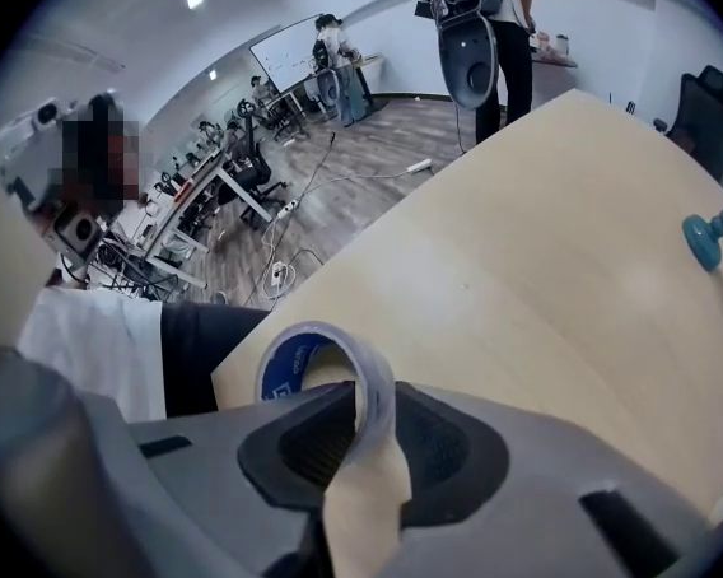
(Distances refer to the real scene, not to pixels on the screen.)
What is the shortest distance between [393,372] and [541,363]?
0.353 feet

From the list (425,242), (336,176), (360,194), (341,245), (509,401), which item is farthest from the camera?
(336,176)

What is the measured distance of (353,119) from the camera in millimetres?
2199

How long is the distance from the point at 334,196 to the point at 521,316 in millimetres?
1688

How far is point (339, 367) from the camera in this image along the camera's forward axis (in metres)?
0.151

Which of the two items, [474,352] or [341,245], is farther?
[341,245]

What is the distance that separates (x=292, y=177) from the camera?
2.090 m

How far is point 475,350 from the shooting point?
0.392 ft

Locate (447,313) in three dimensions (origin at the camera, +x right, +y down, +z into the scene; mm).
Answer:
(65, 19, 137)

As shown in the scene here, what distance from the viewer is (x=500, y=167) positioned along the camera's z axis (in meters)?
0.167

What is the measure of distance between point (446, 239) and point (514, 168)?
0.443ft

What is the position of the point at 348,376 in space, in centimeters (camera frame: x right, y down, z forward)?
(-1.1, 7.0, 14.6)

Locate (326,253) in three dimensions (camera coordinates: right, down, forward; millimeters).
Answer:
(-242, -241, 1301)

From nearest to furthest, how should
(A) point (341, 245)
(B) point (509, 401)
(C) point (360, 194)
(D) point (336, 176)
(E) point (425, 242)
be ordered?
(B) point (509, 401) < (E) point (425, 242) < (A) point (341, 245) < (C) point (360, 194) < (D) point (336, 176)

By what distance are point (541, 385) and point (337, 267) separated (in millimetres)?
199

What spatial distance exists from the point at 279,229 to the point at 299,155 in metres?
1.484

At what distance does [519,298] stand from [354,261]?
14.9 cm

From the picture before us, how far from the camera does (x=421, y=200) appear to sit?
18.9 cm

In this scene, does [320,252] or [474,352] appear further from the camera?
[320,252]

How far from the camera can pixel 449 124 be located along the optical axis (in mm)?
1440

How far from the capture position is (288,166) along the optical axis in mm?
2324

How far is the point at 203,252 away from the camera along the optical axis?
7.858 ft

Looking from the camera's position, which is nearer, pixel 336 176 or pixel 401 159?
pixel 401 159
